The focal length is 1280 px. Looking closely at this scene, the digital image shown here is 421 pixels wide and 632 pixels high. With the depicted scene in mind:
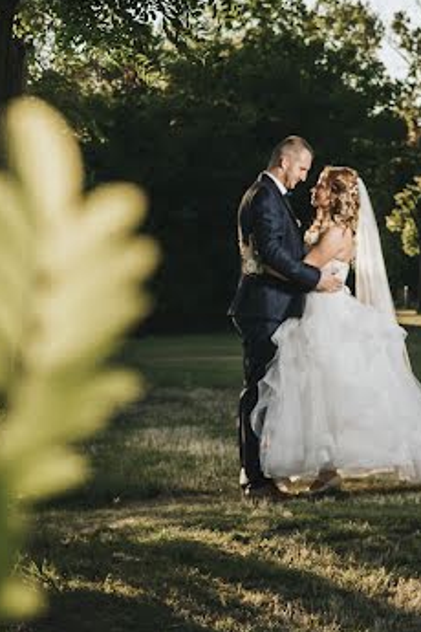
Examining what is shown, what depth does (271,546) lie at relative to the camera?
8114 mm

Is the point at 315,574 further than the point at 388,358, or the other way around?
the point at 388,358

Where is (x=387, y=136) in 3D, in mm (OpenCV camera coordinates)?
(7064, -7173, 50967)

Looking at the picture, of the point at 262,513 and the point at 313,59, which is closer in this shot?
the point at 262,513

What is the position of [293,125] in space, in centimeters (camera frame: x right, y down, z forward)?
(303, -694, 4646)

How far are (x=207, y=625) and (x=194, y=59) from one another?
11164 millimetres

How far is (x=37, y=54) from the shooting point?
2910cm

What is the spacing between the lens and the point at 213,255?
44.3 m

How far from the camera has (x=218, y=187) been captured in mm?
43730

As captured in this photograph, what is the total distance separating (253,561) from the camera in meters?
7.64

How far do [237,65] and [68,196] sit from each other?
4739 cm

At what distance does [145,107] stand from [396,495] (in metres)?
35.4

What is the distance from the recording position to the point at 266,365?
10.8 m

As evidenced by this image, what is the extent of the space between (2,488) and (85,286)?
0.04m

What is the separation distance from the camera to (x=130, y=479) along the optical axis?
441 inches

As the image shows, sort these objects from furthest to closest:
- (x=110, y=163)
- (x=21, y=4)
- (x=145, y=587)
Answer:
1. (x=110, y=163)
2. (x=21, y=4)
3. (x=145, y=587)

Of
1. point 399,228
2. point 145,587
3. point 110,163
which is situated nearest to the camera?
point 145,587

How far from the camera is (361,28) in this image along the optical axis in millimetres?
58505

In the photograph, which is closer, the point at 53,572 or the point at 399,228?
the point at 53,572

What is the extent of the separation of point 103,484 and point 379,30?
2007 inches

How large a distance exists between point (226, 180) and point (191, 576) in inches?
1452

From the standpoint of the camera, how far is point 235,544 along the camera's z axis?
325 inches

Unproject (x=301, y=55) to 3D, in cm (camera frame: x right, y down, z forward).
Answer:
(343, -984, 4818)
